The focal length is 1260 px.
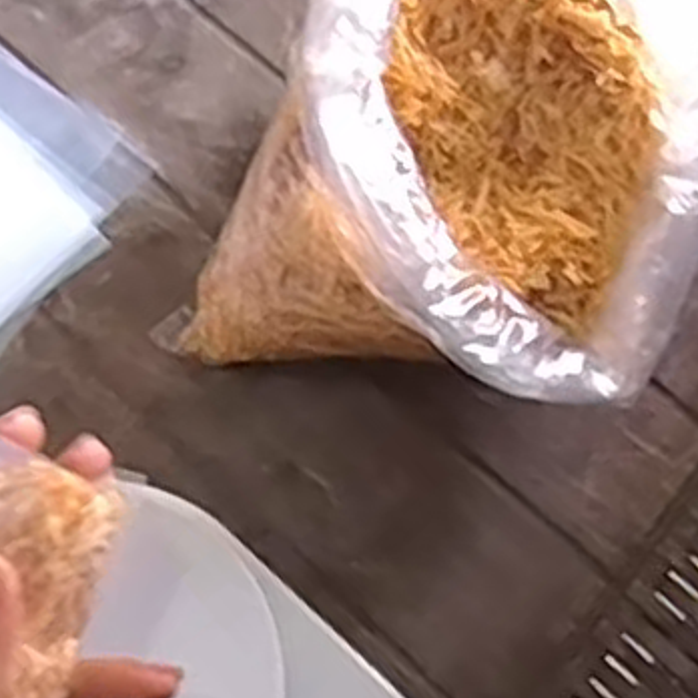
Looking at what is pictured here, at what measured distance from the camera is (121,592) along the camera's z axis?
38.9 centimetres

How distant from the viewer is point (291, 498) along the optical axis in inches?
17.40

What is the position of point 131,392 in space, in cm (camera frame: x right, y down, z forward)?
(-7.7, 1.5, 44.8)

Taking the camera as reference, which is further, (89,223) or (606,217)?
(89,223)

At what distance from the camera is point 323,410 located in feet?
1.47

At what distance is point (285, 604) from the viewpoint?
40.3cm

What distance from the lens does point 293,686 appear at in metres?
0.40

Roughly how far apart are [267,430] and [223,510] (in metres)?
0.03

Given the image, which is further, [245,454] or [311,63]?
[245,454]

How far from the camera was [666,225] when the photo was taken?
0.40 metres

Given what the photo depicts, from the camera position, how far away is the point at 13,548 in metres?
0.31

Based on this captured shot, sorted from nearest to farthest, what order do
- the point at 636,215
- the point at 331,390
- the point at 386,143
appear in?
1. the point at 386,143
2. the point at 636,215
3. the point at 331,390

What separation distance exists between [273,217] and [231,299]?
0.117ft

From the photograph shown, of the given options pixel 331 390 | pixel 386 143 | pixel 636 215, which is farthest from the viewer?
pixel 331 390

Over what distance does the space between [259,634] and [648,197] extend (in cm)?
18.3

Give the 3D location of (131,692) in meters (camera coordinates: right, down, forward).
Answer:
(-0.055, 0.085, 0.322)

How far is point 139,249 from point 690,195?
195 mm

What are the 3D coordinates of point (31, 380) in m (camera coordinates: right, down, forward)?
(-0.113, 0.011, 0.445)

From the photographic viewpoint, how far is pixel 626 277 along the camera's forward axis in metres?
0.41

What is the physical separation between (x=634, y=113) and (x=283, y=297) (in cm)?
13.0

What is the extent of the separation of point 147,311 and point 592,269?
15.9 centimetres

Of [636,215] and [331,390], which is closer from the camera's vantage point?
[636,215]

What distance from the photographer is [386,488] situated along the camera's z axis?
0.45m
